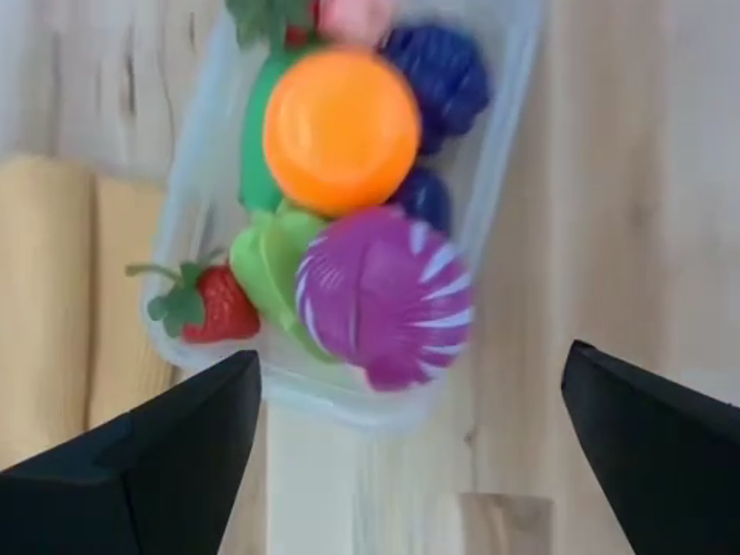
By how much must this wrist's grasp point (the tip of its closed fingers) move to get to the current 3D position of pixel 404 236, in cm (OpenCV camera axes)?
(0.1, -3.2, 3.3)

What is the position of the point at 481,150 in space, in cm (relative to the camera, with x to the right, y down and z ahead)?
(5.0, -5.7, 22.5)

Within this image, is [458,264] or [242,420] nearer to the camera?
[242,420]

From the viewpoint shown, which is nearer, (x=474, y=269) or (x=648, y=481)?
(x=648, y=481)

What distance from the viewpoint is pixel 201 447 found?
76 mm

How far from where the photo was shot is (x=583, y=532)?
0.210m

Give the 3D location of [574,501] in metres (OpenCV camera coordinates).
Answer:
(0.087, 0.095, 0.211)

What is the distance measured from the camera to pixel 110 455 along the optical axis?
0.061 m

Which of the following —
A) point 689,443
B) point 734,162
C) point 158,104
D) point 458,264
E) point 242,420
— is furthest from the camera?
point 158,104

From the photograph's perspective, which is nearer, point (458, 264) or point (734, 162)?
point (458, 264)

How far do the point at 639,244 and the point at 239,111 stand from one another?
0.641 feet

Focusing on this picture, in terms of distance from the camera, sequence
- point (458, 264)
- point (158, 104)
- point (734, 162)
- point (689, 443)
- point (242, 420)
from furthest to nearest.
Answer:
point (158, 104), point (734, 162), point (458, 264), point (242, 420), point (689, 443)

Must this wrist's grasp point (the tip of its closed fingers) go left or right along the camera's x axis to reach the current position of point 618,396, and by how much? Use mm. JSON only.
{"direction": "right", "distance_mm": 34}

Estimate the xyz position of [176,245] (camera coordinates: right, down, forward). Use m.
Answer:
(-0.093, -0.015, 0.239)

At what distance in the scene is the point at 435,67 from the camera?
0.602 feet

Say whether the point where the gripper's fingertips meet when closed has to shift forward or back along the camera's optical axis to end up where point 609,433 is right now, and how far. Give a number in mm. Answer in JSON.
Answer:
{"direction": "back", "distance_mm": 21}

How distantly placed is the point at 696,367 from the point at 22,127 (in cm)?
35.6

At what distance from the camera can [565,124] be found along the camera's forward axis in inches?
8.62

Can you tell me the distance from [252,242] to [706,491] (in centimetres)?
14.4

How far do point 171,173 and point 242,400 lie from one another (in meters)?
0.189

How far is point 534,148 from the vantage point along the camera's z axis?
0.221 metres

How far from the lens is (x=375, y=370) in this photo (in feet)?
0.472

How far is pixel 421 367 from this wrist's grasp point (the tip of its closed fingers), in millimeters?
35

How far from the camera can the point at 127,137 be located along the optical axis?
0.858 ft

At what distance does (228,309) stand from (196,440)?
0.116m

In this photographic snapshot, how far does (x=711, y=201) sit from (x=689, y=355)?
0.064 metres

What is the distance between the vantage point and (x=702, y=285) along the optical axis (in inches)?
8.09
